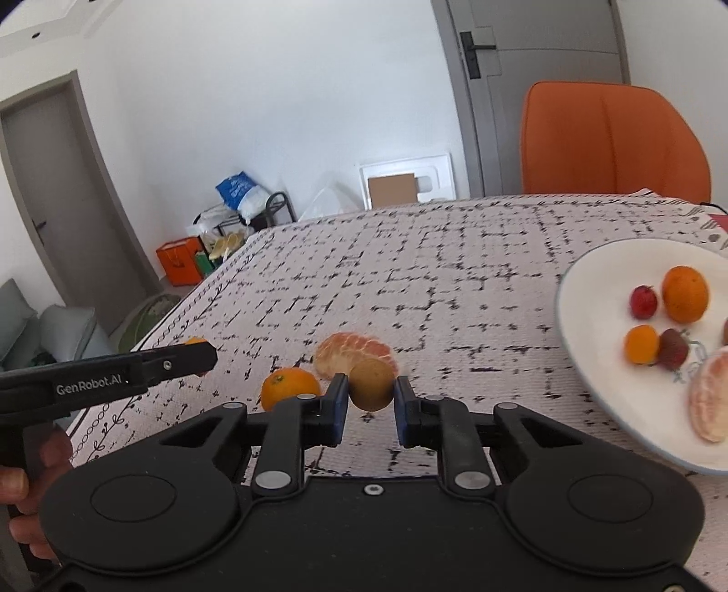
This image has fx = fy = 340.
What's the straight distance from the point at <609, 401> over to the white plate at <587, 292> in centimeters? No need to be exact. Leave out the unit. 9
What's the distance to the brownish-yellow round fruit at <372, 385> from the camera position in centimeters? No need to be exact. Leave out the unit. 12
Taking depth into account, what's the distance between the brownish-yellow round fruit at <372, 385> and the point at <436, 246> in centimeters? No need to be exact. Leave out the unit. 25
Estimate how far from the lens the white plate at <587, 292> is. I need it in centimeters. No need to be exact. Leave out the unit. 19
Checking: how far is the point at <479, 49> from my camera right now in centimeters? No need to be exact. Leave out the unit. 111
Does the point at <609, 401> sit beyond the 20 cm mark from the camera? no
